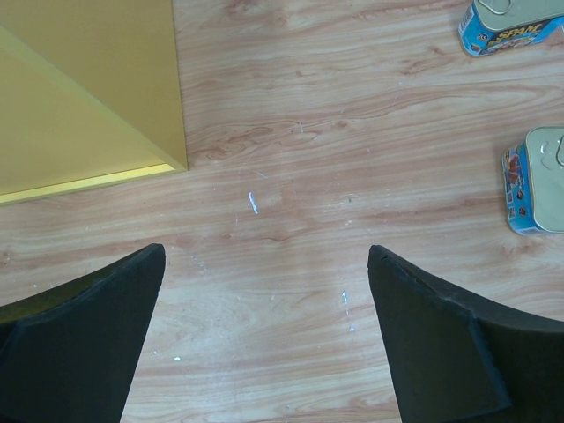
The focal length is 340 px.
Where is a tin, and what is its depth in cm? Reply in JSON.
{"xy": [533, 163], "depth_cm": 31.5}
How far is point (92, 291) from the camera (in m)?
0.094
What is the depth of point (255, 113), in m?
0.407
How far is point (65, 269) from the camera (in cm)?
39.9
